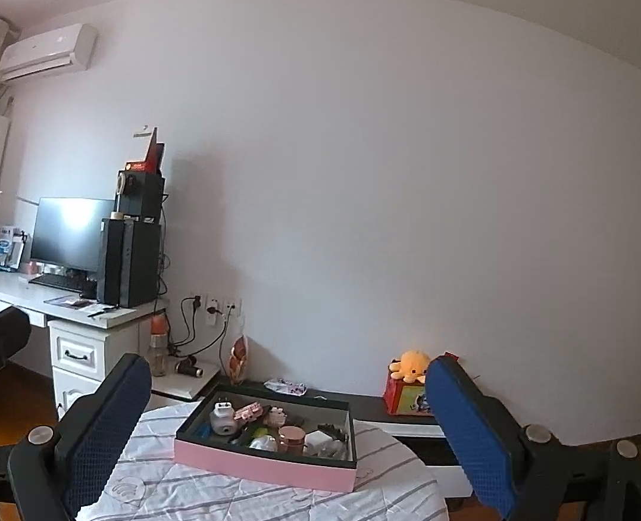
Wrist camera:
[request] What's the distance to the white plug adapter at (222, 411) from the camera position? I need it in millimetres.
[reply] 590
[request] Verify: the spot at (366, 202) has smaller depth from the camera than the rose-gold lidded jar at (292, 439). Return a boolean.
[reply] False
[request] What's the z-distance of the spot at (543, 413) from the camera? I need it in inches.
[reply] 64.5
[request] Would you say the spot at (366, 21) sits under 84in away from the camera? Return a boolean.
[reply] True
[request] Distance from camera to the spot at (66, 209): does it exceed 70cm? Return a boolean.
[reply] True
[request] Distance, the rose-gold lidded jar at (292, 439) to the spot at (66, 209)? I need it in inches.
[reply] 65.9
